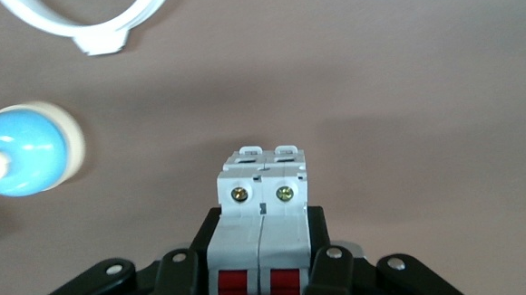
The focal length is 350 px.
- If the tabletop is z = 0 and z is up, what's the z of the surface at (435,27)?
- around 0.0cm
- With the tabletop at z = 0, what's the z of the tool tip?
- around 8.5cm
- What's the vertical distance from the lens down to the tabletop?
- around 23.5cm
